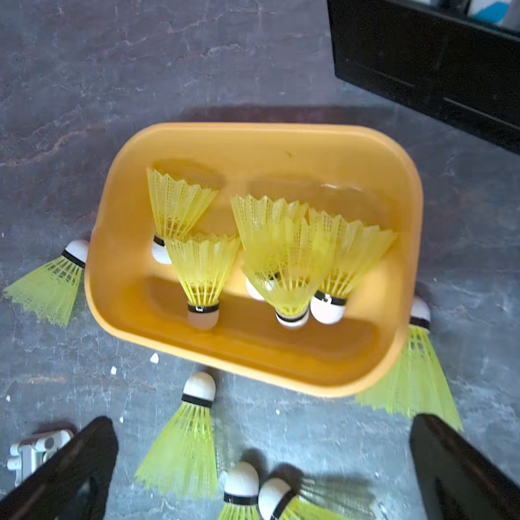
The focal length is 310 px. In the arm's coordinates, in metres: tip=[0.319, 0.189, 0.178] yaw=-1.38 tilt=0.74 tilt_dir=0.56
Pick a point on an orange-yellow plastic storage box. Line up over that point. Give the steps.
Orange-yellow plastic storage box: pixel (339, 168)
Spot straight below the gripper: (314, 385)
Error right in the image ≈ 0.018 m
Error up in the image ≈ 0.147 m
Image right, in the arm's axes = (cos(yaw), sin(yaw)) = (cos(-1.38), sin(-1.38)) = (0.190, -0.982)
Image up, in the arm's axes = (-sin(yaw), cos(yaw)) = (0.982, 0.190)
Move = error right · image right + error up · image up = 0.018 · (0.190, -0.982) + 0.147 · (0.982, 0.190) = (0.148, 0.010) m
Target = tip + move = (0.319, 0.189) + (0.148, 0.010) = (0.467, 0.199) m
Distance to move = √(0.148² + 0.010²) = 0.148 m
Lined up before moving (within 0.02 m)? 0.148 ≥ 0.02, so no
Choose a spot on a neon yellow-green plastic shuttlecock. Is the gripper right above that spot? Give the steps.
Neon yellow-green plastic shuttlecock: pixel (177, 469)
Spot straight below the gripper: (314, 385)
Error right in the image ≈ -0.105 m
Error up in the image ≈ -0.063 m
Image right, in the arm's axes = (cos(yaw), sin(yaw)) = (cos(-1.38), sin(-1.38)) = (0.190, -0.982)
Image up, in the arm's axes = (-sin(yaw), cos(yaw)) = (0.982, 0.190)
Move = error right · image right + error up · image up = -0.105 · (0.190, -0.982) + (-0.063) · (0.982, 0.190) = (-0.082, 0.091) m
Target = tip + move = (0.319, 0.189) + (-0.082, 0.091) = (0.237, 0.280) m
Distance to move = √((-0.082)² + 0.091²) = 0.122 m
Lined up (within 0.02 m)? 0.122 ≥ 0.02, so no
